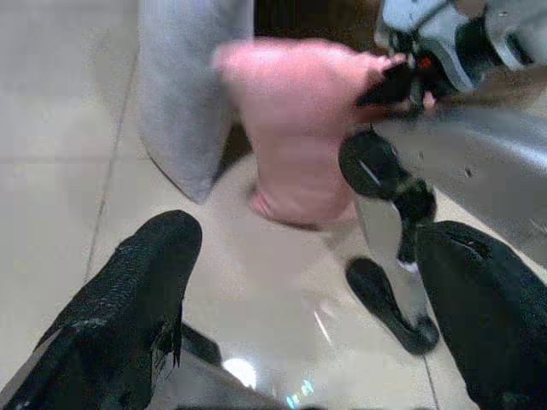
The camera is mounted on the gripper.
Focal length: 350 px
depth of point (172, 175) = 67 cm.
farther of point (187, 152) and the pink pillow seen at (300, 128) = Point (187, 152).
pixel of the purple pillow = Not visible.
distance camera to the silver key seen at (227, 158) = No silver key visible.
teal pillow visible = N.
